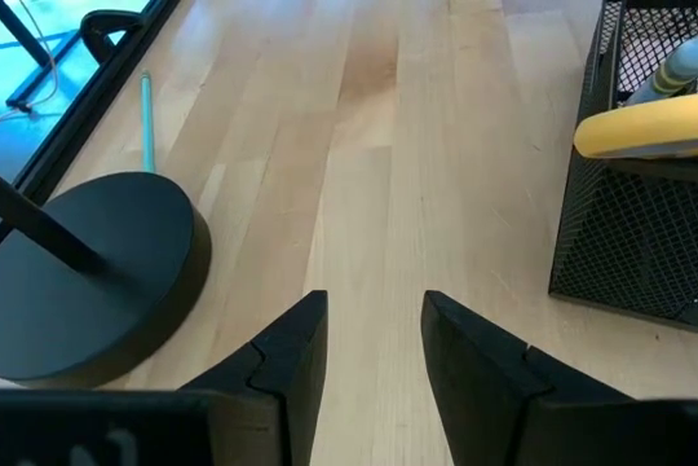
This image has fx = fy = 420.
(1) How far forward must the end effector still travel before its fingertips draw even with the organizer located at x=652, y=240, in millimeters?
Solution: 53 millimeters
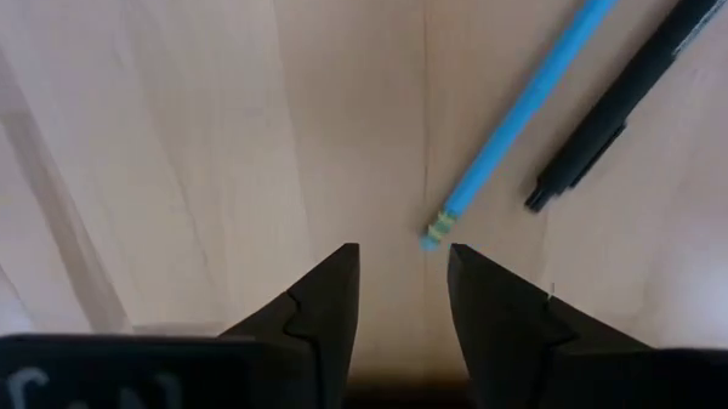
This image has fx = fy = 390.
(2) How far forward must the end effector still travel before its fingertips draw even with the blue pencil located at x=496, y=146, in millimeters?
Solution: 43 millimeters
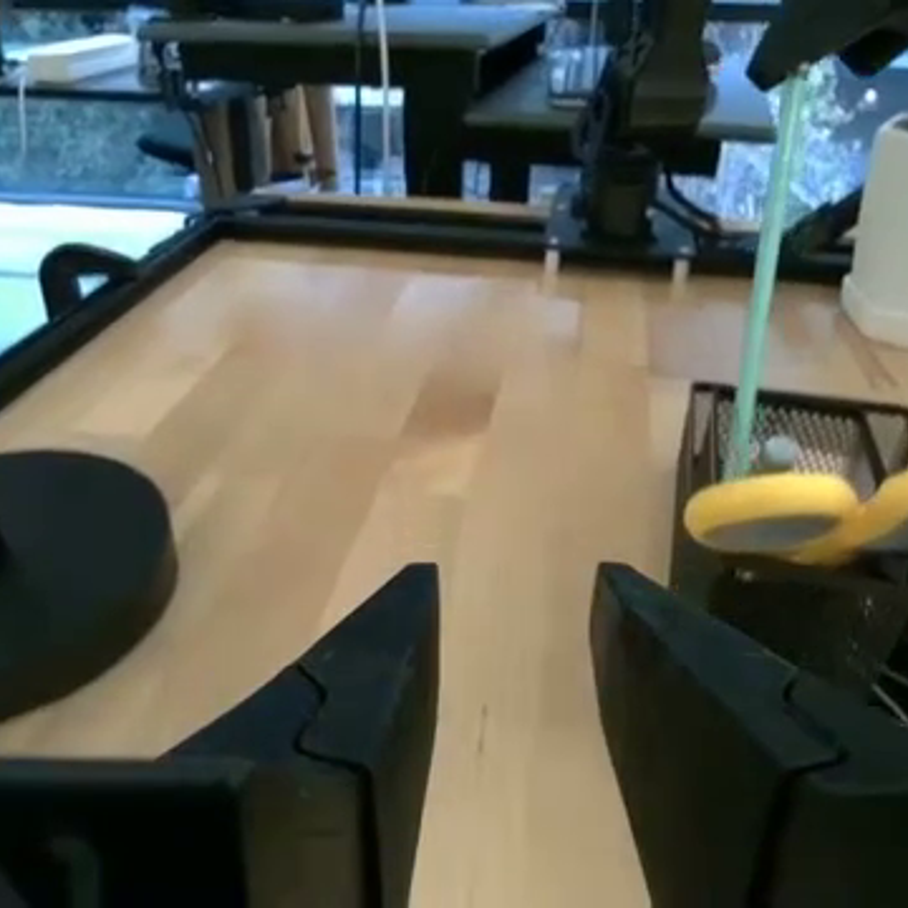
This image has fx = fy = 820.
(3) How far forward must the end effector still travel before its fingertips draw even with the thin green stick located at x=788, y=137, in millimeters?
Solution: 203 millimeters
